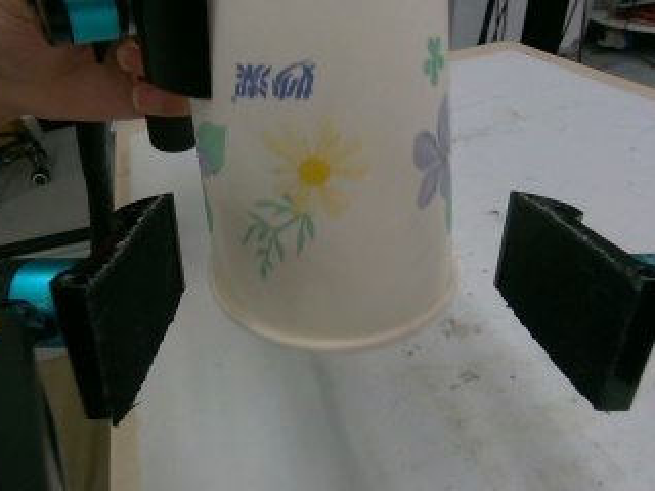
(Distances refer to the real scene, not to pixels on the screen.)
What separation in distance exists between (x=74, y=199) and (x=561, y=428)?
1.83 m

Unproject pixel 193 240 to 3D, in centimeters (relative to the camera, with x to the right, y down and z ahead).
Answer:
(-10.1, -0.4, 32.9)

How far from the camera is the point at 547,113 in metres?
0.45

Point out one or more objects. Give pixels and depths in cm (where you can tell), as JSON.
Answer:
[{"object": "mat", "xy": [588, 113], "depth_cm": 44.5}, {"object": "cup", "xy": [332, 174]}]

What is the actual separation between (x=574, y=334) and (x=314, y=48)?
7.2cm

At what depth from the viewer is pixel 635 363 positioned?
7.8cm

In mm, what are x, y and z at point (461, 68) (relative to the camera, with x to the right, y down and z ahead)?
(168, -223, 567)

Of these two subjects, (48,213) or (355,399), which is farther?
(48,213)

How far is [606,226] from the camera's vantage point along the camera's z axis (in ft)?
1.02

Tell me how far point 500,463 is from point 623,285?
0.481 ft

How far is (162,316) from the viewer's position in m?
0.10

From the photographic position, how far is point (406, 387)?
22.3 centimetres

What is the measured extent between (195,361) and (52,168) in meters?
2.00

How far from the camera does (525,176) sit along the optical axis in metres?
0.36

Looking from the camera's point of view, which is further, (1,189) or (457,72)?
(1,189)

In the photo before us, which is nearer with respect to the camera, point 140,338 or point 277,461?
point 140,338

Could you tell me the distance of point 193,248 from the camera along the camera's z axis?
1.055 ft

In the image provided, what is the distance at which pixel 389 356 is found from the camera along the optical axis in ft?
0.78
